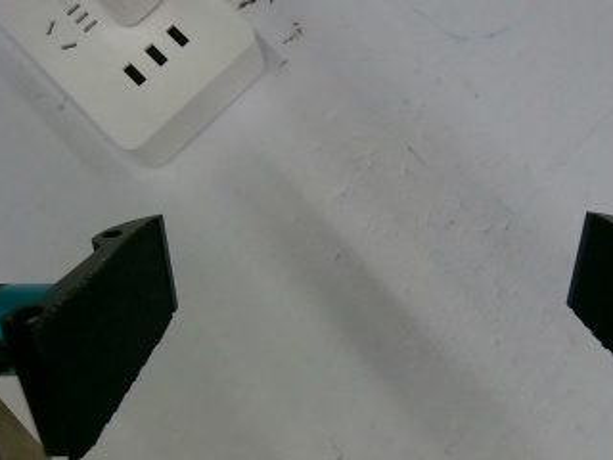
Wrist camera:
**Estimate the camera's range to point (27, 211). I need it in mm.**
Close to 226 mm.

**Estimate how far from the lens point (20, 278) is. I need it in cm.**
22.2 cm, roughly.

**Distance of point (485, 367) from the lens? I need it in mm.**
Somewhere near 203 mm.

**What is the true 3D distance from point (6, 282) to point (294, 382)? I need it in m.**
Close to 0.157 m.

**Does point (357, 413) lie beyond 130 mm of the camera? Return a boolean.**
True

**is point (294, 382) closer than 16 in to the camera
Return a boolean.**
True

